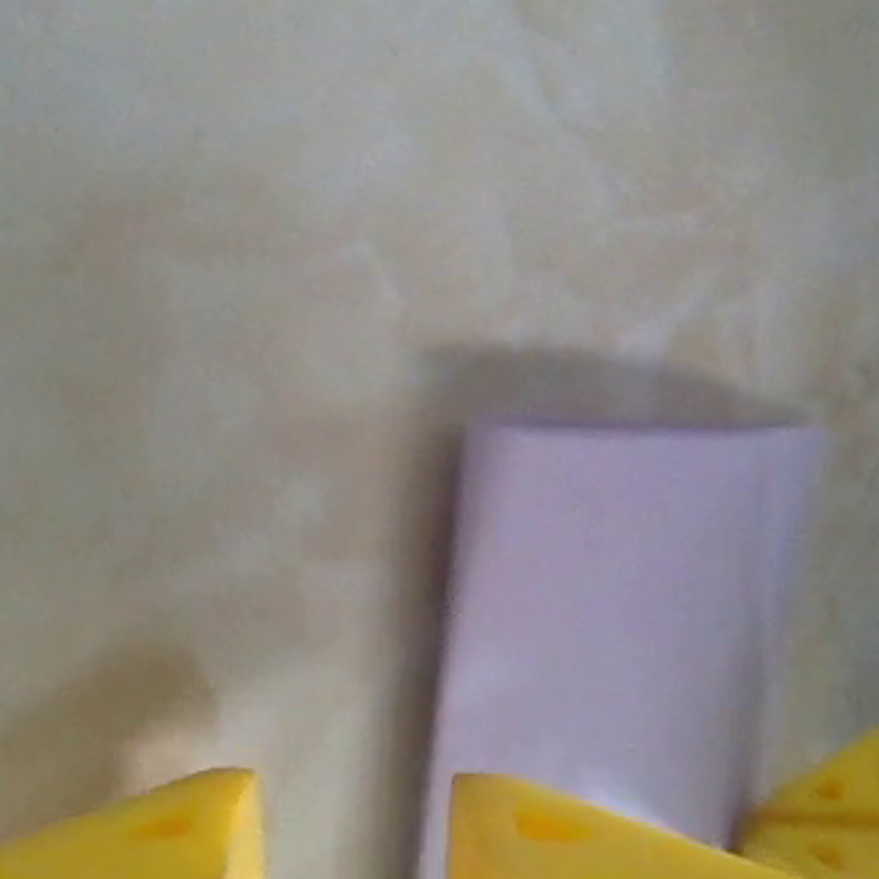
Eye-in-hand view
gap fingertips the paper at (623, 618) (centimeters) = 6.9
